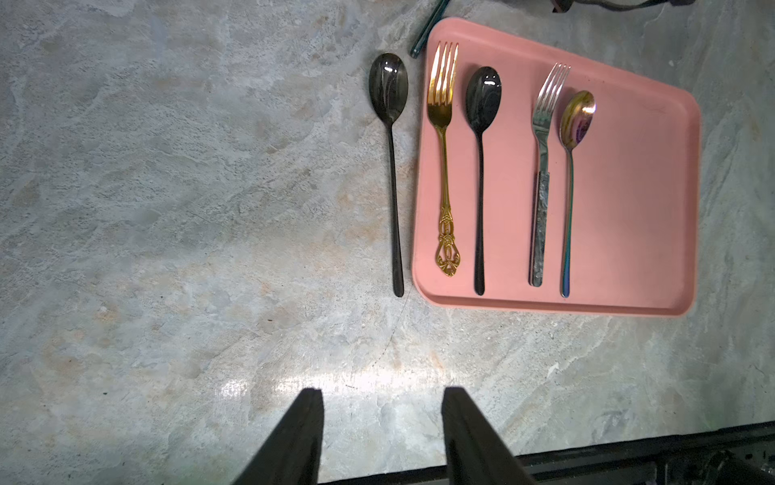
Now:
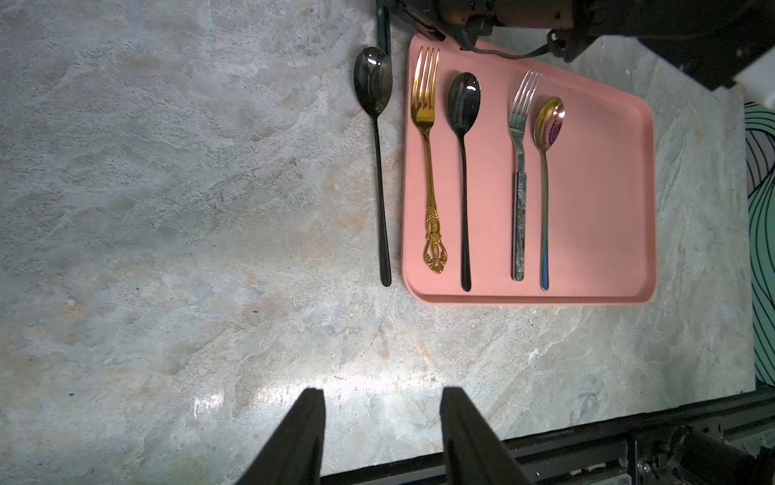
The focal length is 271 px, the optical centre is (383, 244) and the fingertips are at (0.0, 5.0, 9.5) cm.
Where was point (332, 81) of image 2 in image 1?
[346, 89]
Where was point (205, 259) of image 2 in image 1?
[223, 269]
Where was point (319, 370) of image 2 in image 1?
[331, 379]
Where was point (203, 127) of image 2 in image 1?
[221, 141]
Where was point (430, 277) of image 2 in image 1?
[441, 278]
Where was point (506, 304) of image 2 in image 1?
[523, 310]
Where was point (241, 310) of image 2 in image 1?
[256, 318]
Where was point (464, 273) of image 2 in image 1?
[478, 277]
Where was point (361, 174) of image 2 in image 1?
[374, 183]
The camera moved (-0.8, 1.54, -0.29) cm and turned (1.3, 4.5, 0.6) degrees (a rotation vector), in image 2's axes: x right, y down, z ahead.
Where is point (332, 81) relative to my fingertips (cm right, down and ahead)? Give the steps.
In image 1: (346, 89)
Lens distortion: small
Without the rotation = (346, 89) rotated by (-1.3, -4.5, -0.6) degrees = (323, 95)
Shift in y = 95 - 81 = 14 px
Pixels from centre = 95 - 244 = -149 px
Depth = (focal length * move down - pixels from centre * move ahead) / shift = (271 * 1.54 - (-149) * (-0.29)) / 14 = (417.34 - 43.21) / 14 = 374.13 / 14 = 26.7 cm
Right of the camera ≈ -5.1 cm
Down from the camera ≈ -15.0 cm
From the fingertips = (right, down, depth) - fingertips = (-5.1, -15.0, 26.7) - (0.0, 5.0, 9.5) = (-5.1, -20.0, 17.2) cm
Is that point where the fingertips would close? no
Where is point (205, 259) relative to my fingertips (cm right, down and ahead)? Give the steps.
In image 1: (223, 269)
Lens distortion: small
Without the rotation = (223, 269) rotated by (-1.3, -4.5, -0.6) degrees = (193, 279)
Shift in y = 279 - 259 = 20 px
Pixels from centre = 279 - 244 = 35 px
Depth = (focal length * move down - pixels from centre * move ahead) / shift = (271 * 1.54 - 35 * (-0.29)) / 20 = (417.34 - (-10.15)) / 20 = 427.49 / 20 = 21.4 cm
Right of the camera = (x - centre x) * depth / focal length = (205 - 383) * 21.4 / 271 = -14.1 cm
Down from the camera = (y - centre y) * depth / focal length = (259 - 244) * 21.4 / 271 = 1.2 cm
From the fingertips = (right, down, depth) - fingertips = (-14.1, 1.2, 21.4) - (0.0, 5.0, 9.5) = (-14.1, -3.8, 11.9) cm
Is that point where the fingertips would close? no
